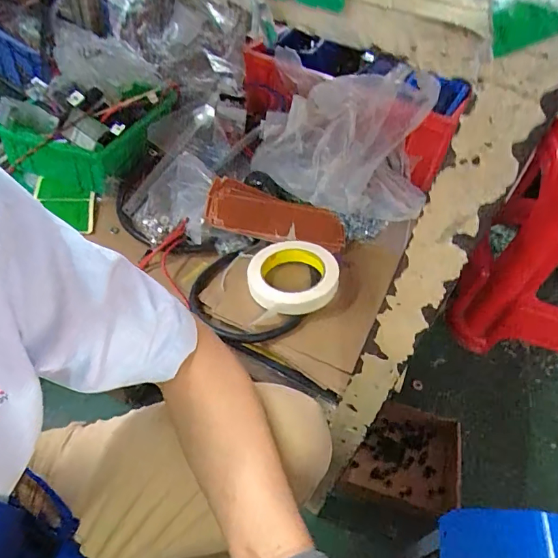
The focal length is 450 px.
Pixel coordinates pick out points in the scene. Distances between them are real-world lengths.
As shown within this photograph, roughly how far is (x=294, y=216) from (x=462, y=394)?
1.958 feet

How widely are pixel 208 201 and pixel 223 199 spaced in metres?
0.022

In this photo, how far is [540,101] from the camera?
0.694ft

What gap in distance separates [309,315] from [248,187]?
0.210 m

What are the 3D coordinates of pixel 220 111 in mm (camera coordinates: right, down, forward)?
(-107, -303, 808)

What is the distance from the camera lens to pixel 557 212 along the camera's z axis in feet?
2.604

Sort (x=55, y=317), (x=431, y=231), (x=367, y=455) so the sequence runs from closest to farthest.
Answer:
(x=55, y=317) → (x=431, y=231) → (x=367, y=455)

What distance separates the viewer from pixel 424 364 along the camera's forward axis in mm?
973

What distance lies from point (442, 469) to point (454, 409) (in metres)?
0.173

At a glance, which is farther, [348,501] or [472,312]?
[472,312]

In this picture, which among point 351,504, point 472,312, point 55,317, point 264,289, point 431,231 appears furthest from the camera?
point 472,312

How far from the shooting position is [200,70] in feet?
2.770

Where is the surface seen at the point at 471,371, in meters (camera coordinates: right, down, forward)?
(0.418, 0.200, 0.968)

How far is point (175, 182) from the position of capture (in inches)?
24.65

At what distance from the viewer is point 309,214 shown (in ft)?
2.079

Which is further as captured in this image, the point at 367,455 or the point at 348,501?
the point at 367,455

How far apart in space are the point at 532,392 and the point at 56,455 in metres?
0.911

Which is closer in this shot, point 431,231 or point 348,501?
point 431,231

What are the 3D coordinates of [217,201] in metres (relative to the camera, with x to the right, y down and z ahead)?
(-0.083, -0.105, 0.600)

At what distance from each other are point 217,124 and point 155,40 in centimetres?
19.7

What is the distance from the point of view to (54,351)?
0.259 meters

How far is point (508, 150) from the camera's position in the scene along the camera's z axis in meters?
0.229

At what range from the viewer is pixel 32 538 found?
0.384 metres
